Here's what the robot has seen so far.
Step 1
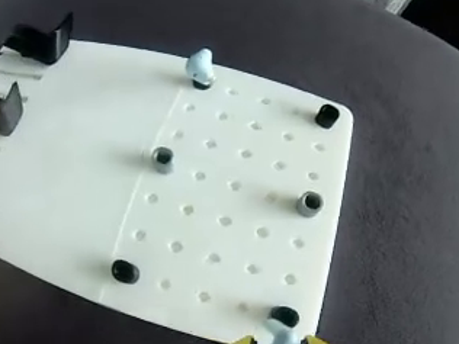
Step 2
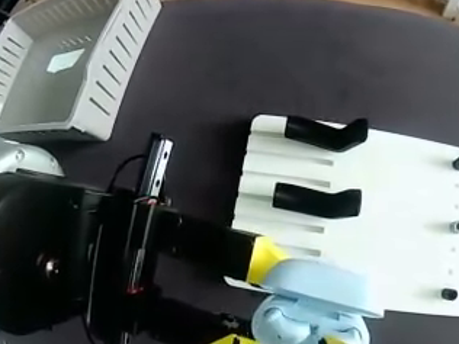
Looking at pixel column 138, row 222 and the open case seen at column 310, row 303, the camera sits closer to the open case seen at column 310, row 303.
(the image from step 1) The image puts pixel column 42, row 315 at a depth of 13 centimetres.
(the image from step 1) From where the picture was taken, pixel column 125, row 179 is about 16 centimetres away.
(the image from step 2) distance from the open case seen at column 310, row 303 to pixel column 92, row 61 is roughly 29 centimetres
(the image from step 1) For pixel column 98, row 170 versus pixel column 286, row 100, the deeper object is pixel column 286, row 100.
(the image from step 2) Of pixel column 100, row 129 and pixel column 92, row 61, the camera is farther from pixel column 100, row 129.
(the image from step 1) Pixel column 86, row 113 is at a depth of 18 centimetres.
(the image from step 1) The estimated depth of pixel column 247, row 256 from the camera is 15 centimetres.
